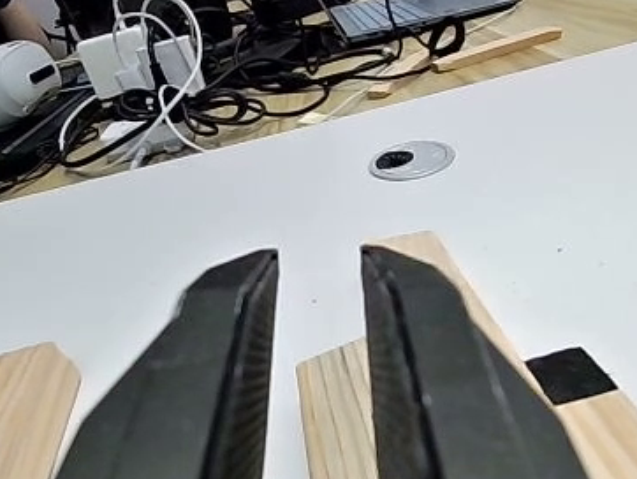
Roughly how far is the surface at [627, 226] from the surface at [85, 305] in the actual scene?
27.7 cm
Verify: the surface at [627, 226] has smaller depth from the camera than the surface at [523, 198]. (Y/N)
Y
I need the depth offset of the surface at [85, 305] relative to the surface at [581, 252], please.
5.6 cm
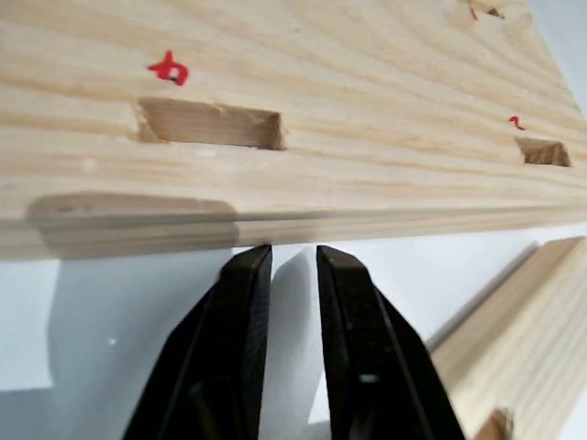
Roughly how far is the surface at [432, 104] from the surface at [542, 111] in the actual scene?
8.3 cm
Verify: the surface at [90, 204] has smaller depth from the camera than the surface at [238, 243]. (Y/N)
Y
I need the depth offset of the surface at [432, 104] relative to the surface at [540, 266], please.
-2.9 cm
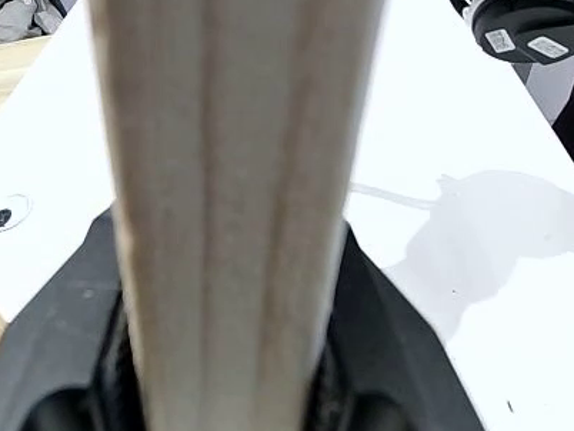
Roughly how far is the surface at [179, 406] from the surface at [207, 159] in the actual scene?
3.9 cm
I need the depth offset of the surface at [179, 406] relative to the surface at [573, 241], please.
-32.0 cm
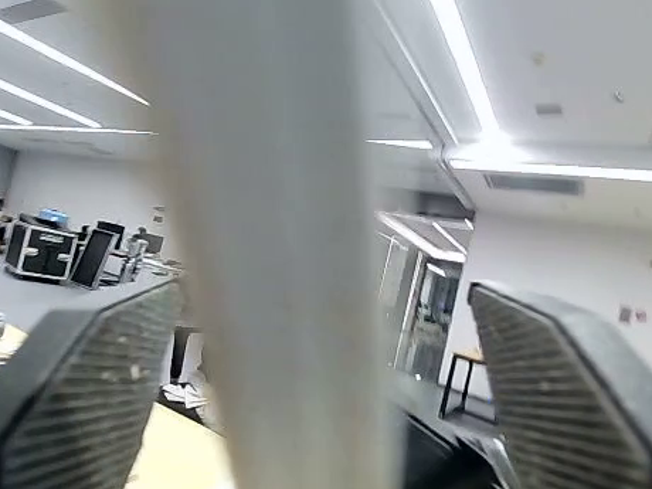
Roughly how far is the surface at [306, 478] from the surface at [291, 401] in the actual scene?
1.5 cm
